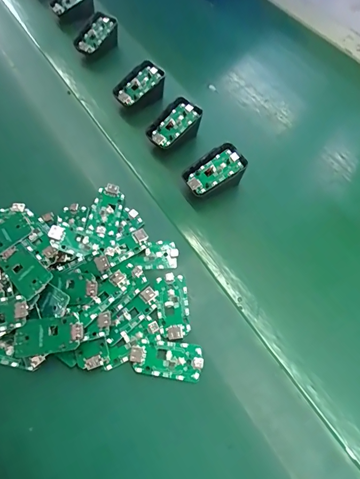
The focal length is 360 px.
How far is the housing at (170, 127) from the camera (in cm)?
44.8
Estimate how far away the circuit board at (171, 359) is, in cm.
31.7
